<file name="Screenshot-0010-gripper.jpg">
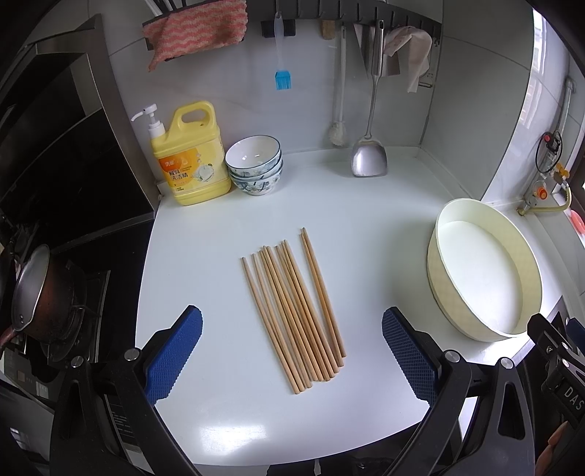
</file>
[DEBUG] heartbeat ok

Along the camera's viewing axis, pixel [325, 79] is 38 centimeters out.
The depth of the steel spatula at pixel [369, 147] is 46 centimeters.
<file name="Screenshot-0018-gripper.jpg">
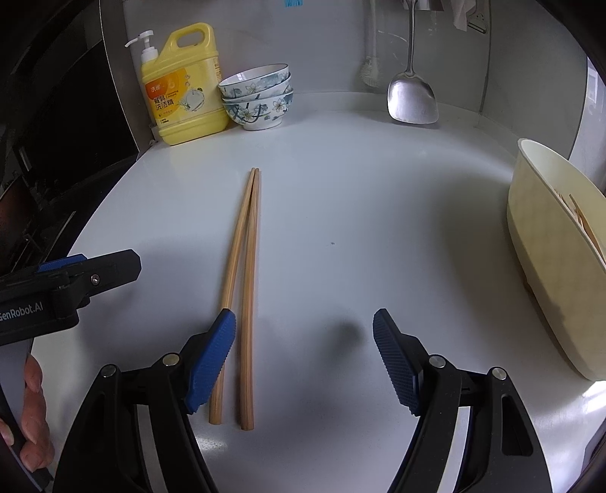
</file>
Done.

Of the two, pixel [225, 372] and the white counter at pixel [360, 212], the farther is the white counter at pixel [360, 212].
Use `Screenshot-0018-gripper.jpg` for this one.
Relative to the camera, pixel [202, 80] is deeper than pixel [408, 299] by 13 centimeters.
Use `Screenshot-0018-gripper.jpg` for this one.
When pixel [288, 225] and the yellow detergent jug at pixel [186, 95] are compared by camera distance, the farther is the yellow detergent jug at pixel [186, 95].
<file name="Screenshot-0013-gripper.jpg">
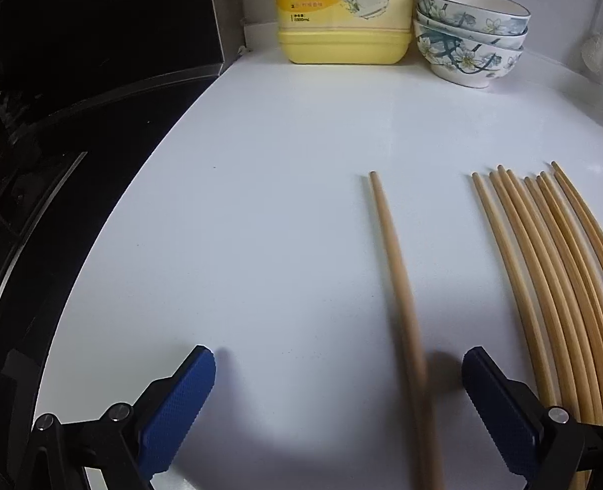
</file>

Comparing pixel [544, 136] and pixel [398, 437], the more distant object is pixel [544, 136].
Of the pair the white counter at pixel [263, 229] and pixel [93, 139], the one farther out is pixel [93, 139].
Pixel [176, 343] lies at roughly 12 centimeters from the camera.
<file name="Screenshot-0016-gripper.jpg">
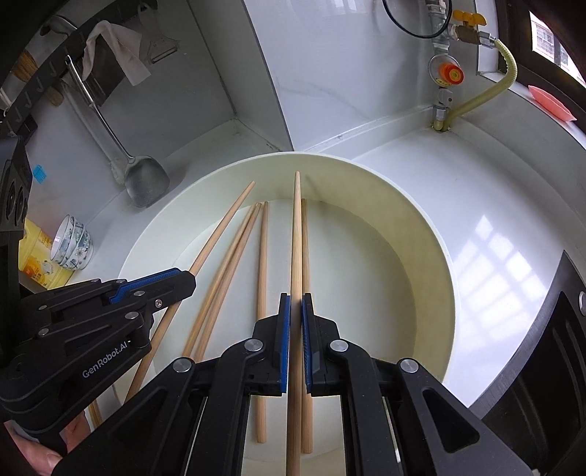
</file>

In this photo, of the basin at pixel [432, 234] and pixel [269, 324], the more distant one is the basin at pixel [432, 234].
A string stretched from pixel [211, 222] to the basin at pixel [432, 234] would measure 23 centimeters.
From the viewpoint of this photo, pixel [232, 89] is 34 centimeters away.
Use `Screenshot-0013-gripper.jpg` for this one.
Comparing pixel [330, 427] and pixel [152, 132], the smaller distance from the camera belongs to pixel [330, 427].
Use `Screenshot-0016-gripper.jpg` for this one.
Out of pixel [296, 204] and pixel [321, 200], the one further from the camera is pixel [321, 200].
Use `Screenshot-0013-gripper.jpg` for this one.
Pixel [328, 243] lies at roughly 15 centimeters from the camera.
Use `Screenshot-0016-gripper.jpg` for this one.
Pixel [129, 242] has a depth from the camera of 34 centimeters.
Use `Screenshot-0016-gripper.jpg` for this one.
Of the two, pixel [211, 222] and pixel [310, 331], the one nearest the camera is pixel [310, 331].
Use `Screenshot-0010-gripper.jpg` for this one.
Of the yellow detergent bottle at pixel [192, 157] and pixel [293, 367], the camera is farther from the yellow detergent bottle at pixel [192, 157].
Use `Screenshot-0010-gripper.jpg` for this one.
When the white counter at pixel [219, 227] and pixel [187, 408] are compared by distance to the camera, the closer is pixel [187, 408].
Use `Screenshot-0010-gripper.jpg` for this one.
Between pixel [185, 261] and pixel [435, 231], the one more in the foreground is pixel [435, 231].
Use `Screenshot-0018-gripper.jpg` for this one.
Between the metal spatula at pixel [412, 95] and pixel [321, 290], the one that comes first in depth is pixel [321, 290].
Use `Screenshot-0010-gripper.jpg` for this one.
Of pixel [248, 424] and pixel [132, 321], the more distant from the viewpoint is pixel [132, 321].
